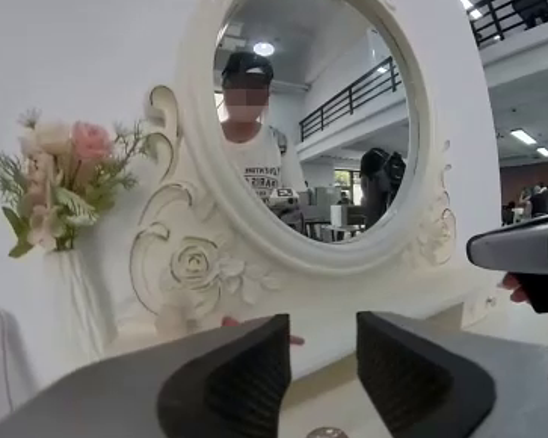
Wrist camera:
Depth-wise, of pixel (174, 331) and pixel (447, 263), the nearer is pixel (174, 331).
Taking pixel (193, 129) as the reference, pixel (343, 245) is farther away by 9.8 cm.
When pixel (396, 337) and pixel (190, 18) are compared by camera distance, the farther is pixel (190, 18).
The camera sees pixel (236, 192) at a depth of 30.2 cm.
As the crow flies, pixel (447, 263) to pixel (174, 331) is 57.6 cm.
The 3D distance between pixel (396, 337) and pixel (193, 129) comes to 30.3 cm.
